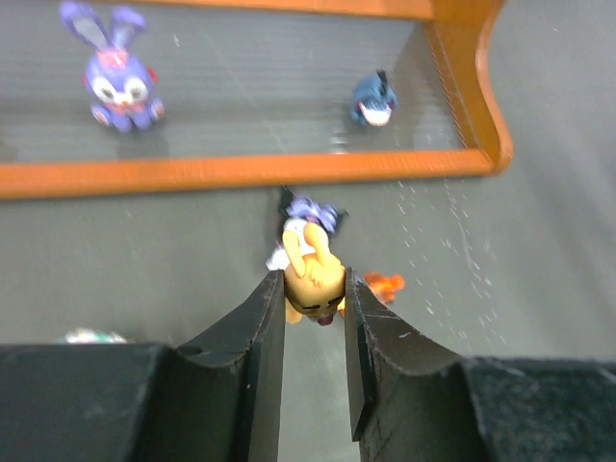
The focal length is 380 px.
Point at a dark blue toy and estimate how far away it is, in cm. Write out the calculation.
Location: (373, 101)
Edge pixels: (371, 125), (379, 69)
Apparent size = sqrt((379 - 371)**2 + (125 - 69)**2) = 57 px
True size ~ 3.9 cm
Depth = focal length * true size / apparent size = 380 * 3.9 / 57 = 26.0 cm
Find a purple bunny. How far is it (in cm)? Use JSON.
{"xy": [117, 82], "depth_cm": 21.5}
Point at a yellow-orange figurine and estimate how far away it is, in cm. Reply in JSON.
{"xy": [314, 277], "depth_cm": 13.0}
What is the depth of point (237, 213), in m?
0.268
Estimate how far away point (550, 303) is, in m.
0.295
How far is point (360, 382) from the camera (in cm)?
8.4
